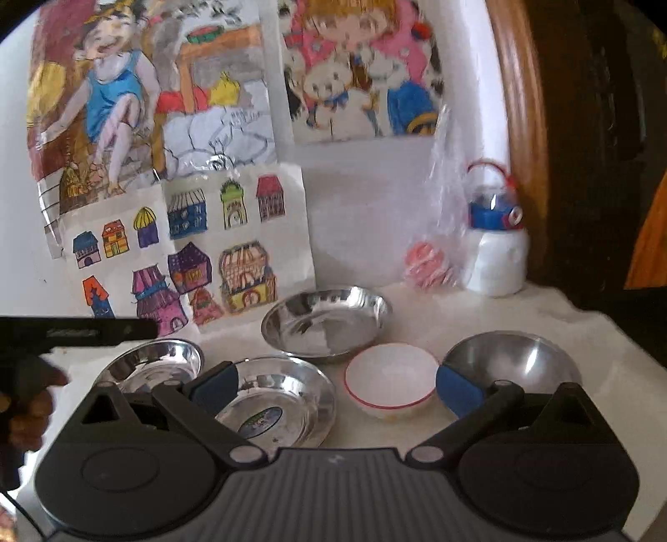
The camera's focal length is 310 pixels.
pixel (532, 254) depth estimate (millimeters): 454
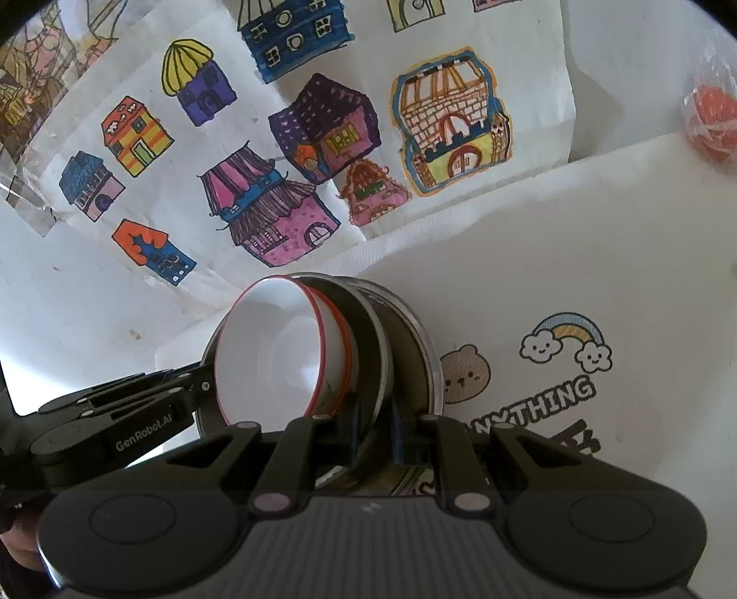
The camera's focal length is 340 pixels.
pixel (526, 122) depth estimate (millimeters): 203
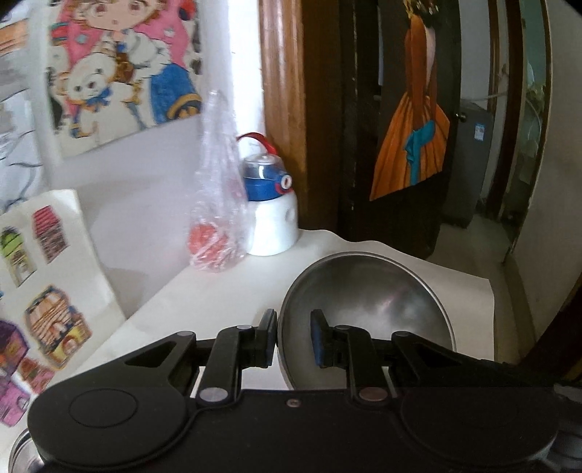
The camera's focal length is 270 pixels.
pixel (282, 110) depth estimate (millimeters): 439
